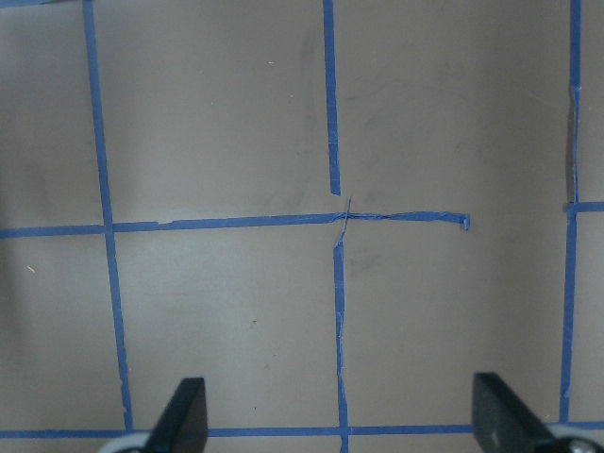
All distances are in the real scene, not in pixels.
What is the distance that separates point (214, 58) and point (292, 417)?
0.392 m

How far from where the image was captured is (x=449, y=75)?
0.429 meters

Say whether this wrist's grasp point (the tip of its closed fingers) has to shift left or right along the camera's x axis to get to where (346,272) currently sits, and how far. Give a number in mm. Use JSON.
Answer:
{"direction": "right", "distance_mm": 34}

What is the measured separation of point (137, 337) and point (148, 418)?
0.097 m

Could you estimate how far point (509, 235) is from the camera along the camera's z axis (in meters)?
0.446

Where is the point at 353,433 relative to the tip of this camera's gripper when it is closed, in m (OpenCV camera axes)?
(0.044, 0.171, 0.326)

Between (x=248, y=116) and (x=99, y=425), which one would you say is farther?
(x=99, y=425)

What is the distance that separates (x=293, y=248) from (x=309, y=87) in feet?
0.541

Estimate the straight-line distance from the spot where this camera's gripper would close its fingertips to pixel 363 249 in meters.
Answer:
0.303

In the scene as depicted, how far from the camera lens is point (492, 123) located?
43.2 cm

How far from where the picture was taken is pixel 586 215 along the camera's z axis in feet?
1.440

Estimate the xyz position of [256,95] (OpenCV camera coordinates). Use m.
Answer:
(-0.047, -0.134, 0.442)

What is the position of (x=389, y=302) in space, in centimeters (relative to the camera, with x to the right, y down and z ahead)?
(9.1, 7.9, 46.4)

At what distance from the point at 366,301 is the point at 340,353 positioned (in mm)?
65

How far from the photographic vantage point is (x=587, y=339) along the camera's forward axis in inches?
17.97

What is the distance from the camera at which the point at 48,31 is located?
1.460 feet

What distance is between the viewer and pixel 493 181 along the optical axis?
440mm

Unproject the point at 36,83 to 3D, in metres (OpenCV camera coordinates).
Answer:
(-0.277, -0.150, 0.453)

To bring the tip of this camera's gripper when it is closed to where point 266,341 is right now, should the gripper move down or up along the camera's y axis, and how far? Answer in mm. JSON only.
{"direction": "down", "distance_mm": 65}

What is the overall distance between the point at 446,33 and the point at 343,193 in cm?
18.3

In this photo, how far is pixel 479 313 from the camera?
45.9 centimetres

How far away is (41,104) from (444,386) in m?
0.522

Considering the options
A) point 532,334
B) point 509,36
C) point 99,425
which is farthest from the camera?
point 99,425

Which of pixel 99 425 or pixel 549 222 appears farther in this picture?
pixel 99 425

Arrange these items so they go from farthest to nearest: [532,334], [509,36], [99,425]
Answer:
[99,425] → [532,334] → [509,36]

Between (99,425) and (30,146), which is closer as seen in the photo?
(30,146)

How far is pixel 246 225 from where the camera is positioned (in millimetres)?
461
